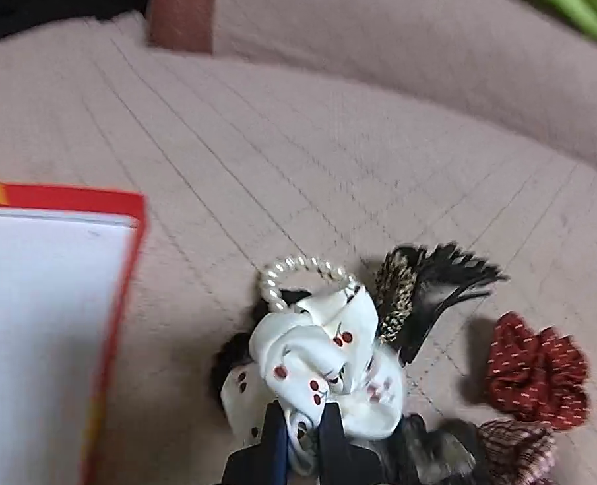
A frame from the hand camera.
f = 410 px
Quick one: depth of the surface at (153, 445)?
6.9 in
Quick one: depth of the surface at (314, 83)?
16.7 in
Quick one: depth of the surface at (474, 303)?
10.8 in
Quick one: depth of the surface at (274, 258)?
10.3 in
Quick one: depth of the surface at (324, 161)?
13.2 in
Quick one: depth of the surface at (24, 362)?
7.0 in
